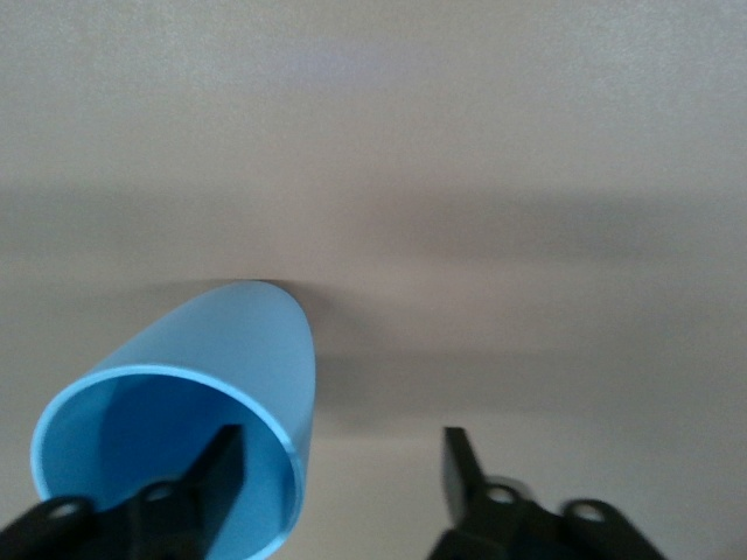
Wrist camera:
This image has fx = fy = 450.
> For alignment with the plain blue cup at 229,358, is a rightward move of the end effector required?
No.
